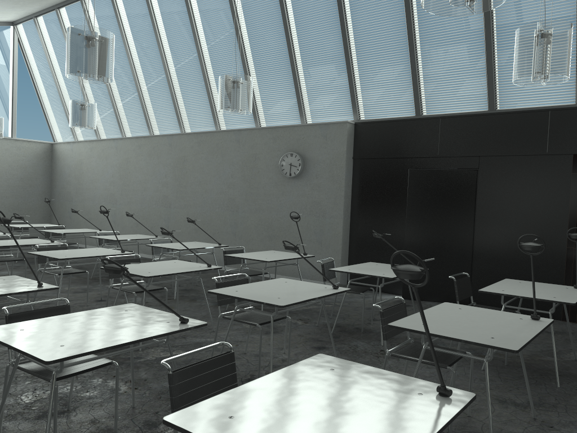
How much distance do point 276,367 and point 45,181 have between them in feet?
35.1

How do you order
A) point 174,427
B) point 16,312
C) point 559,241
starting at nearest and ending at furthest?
point 174,427
point 16,312
point 559,241

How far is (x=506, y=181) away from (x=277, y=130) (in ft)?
12.0

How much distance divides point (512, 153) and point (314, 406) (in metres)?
5.49

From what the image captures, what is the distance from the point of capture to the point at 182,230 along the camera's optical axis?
9.71m

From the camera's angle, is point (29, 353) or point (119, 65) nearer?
point (29, 353)

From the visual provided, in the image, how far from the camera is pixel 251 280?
8.05 metres

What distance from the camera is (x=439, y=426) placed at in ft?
5.23

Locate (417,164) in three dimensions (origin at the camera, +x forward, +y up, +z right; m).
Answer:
(7.03, 0.73, 1.82)

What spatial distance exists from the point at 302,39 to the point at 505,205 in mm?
3885

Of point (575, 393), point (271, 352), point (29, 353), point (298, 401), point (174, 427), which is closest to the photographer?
point (174, 427)

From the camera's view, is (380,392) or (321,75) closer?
(380,392)

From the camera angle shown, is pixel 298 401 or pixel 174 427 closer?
pixel 174 427

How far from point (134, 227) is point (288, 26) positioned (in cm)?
540

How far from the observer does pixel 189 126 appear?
9878 mm

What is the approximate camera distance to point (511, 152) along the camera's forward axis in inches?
247

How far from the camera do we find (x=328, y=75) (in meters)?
7.64

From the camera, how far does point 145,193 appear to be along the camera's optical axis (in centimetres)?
1039

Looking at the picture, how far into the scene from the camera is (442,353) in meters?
3.16

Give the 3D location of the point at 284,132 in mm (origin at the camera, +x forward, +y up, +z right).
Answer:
(8191, 1372, -60)

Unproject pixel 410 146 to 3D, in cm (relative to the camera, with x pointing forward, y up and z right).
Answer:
(708, 99, 173)

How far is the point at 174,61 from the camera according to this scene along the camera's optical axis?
9.48m

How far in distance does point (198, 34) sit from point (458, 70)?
15.5ft
